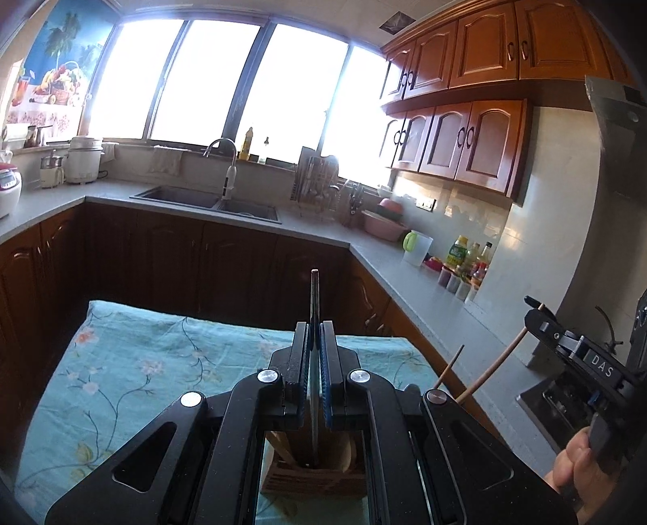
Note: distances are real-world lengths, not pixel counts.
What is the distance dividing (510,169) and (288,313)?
1251 millimetres

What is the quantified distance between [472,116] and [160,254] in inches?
63.14

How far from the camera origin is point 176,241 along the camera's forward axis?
1062 millimetres

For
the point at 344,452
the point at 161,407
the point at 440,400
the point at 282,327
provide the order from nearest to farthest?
the point at 440,400 < the point at 344,452 < the point at 161,407 < the point at 282,327

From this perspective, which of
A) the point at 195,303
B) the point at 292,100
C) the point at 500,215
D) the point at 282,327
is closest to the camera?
the point at 500,215

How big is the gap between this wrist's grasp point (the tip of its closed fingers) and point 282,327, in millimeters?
1285

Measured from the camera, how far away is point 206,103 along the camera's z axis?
4.641 feet

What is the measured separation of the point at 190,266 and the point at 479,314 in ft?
4.210

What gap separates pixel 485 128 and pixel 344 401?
1156 millimetres

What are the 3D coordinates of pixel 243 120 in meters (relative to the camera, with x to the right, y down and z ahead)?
(-0.486, -1.028, 1.521)

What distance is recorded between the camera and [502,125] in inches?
25.51

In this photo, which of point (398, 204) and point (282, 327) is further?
point (398, 204)

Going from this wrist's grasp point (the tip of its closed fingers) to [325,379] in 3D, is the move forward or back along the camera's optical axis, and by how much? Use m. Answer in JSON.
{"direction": "back", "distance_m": 0.050}

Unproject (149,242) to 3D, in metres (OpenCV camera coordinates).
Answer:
(-0.787, -0.112, 1.028)

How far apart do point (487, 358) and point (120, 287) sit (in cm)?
163.0

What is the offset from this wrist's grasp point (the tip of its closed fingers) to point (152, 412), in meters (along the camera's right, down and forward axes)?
(-0.229, 0.178, 0.129)

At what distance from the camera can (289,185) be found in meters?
1.564

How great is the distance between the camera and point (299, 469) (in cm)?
17.2

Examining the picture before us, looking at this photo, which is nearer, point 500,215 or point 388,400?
point 388,400

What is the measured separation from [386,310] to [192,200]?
120.2 centimetres

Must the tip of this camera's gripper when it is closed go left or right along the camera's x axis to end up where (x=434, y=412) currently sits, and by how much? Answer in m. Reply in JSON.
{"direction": "right", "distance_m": 0.037}

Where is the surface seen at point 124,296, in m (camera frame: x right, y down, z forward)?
(-1.033, 0.172, 1.094)

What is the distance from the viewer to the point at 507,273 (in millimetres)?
678

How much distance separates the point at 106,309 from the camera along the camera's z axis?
0.387m

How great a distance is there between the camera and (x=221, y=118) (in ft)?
4.888

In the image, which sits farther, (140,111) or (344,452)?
(140,111)

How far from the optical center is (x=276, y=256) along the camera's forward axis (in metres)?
1.196
